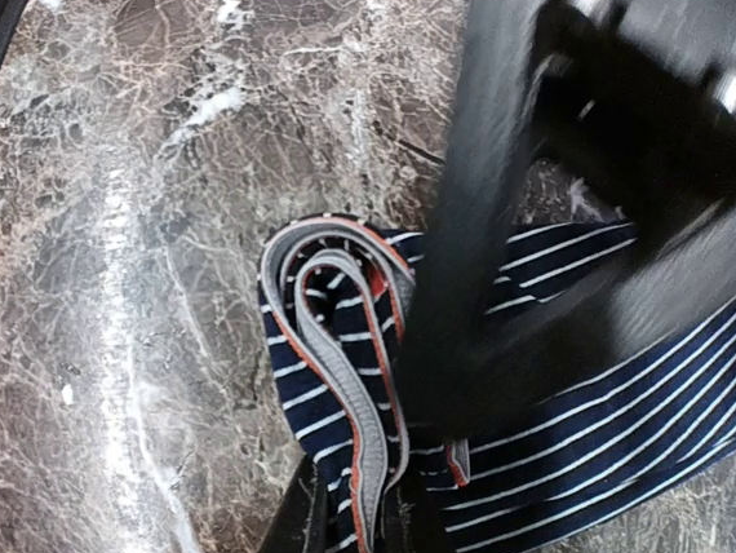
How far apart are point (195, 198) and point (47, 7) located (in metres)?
0.110

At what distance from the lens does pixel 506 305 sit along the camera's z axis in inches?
4.59

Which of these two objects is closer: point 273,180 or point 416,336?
point 416,336

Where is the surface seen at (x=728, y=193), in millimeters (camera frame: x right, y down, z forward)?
(51, -11, 47)

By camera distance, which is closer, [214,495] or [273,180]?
[214,495]

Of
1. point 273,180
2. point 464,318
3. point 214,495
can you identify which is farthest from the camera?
point 273,180

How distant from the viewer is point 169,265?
0.344ft

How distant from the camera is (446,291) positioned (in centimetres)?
6.1

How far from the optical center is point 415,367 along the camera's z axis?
0.064 meters

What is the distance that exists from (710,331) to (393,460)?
0.425ft

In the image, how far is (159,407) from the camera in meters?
0.096

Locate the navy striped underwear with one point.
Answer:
(570,386)

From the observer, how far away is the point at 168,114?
11.5 cm

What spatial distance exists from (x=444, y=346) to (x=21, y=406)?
0.344 feet

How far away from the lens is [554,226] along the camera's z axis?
0.131 meters

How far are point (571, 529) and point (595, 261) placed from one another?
0.080 meters

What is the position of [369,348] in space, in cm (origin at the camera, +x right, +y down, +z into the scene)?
(0.0, 1.5, 8.9)

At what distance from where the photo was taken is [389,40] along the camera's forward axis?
0.462 ft
